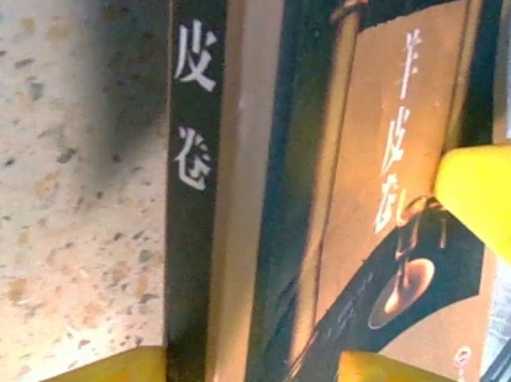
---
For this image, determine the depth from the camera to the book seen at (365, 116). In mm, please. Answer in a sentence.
The depth of the book seen at (365, 116) is 118 mm.

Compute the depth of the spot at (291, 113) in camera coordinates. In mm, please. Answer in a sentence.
The spot at (291, 113) is at a depth of 90 mm.

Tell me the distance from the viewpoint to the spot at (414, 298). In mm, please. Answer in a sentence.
In this image, the depth of the spot at (414, 298) is roughly 172 mm.

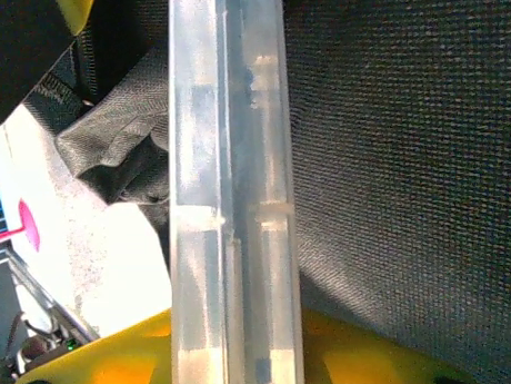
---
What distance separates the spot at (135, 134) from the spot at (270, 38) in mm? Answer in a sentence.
The estimated distance from the spot at (270, 38) to the spot at (135, 134) is 123 mm.

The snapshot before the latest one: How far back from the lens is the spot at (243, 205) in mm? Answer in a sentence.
The depth of the spot at (243, 205) is 83 mm.

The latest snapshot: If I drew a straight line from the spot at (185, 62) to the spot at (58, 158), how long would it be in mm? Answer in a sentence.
The spot at (185, 62) and the spot at (58, 158) sit about 390 mm from each other.

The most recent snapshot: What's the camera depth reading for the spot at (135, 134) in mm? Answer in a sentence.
The depth at the spot at (135, 134) is 177 mm.

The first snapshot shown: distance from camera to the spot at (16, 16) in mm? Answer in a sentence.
The spot at (16, 16) sits 76 mm from the camera.

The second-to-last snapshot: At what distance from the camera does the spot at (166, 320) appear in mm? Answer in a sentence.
The distance from the camera to the spot at (166, 320) is 89 mm.

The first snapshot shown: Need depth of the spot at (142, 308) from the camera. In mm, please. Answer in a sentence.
The distance from the camera to the spot at (142, 308) is 112 mm.

